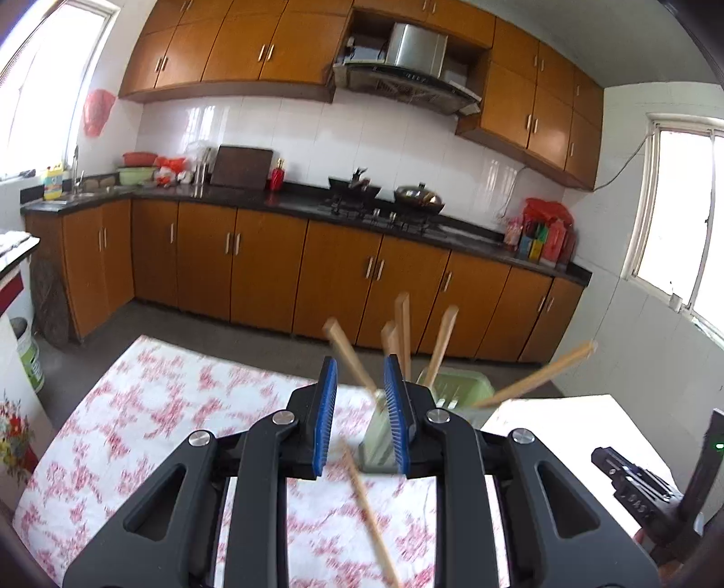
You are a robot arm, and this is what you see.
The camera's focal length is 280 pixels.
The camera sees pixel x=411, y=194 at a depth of 5.0 feet.
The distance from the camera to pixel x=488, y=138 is 4.9 feet.
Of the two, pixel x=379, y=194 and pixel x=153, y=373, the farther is pixel x=379, y=194.
